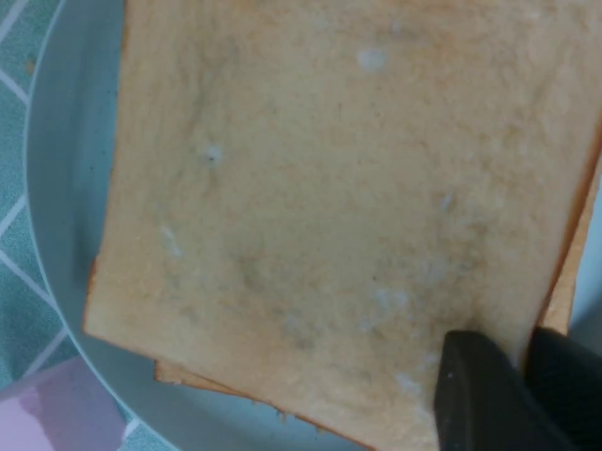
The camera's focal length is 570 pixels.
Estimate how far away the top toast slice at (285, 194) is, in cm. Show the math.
Real size ≈ 10.3 cm
Edges: (112, 172), (572, 232)
Size in pixels = √((572 - 112)² + (232 - 172)²) = 464 px
Depth = focal length · real size / size in pixels = 570 · 10.3 / 464 = 12.7 cm
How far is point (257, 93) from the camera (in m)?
0.116
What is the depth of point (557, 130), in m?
0.105
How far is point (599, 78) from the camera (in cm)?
10.3
